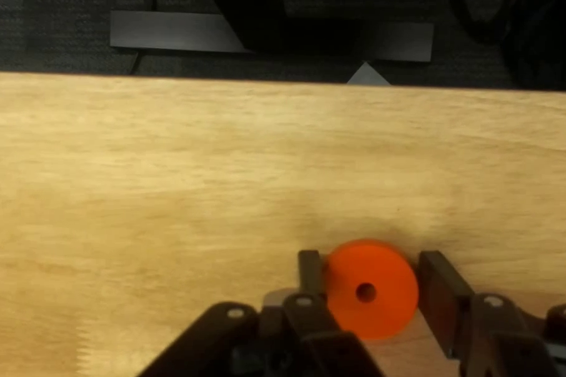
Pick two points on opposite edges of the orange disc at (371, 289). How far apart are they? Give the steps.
Actual span ≈ 3.6 cm
Edges: (366, 239), (377, 339)
Span in pixels = √((377 - 366)² + (339 - 239)²) = 101 px
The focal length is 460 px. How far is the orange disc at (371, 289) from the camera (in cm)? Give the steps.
Depth = focal length × actual span / span in pixels = 460 × 3.6 / 101 = 16.4 cm
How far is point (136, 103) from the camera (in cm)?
17.3
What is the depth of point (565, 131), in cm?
16.1
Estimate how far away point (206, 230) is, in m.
0.178
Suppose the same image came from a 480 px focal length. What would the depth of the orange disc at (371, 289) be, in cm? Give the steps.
Depth = focal length × actual span / span in pixels = 480 × 3.6 / 101 = 17.1 cm
